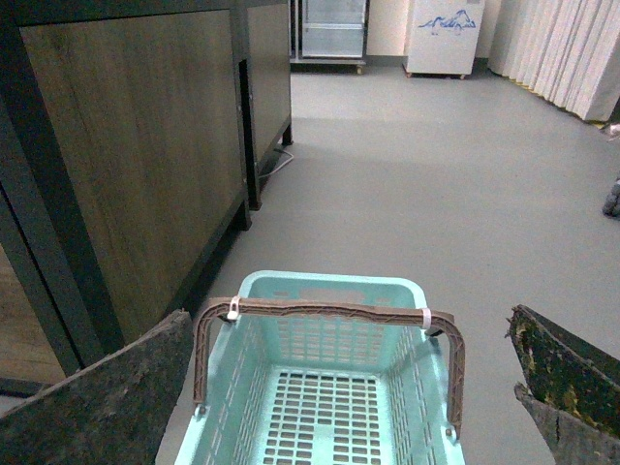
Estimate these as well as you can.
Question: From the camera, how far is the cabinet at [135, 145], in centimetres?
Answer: 53.7 centimetres

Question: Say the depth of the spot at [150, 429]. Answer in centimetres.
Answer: 8.1 centimetres

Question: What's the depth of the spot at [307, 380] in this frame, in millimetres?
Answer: 677 millimetres

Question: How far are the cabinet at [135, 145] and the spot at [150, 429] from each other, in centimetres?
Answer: 52.9 centimetres

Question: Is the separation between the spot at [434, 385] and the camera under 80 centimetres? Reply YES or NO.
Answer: YES

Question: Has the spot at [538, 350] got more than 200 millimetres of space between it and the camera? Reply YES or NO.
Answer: NO

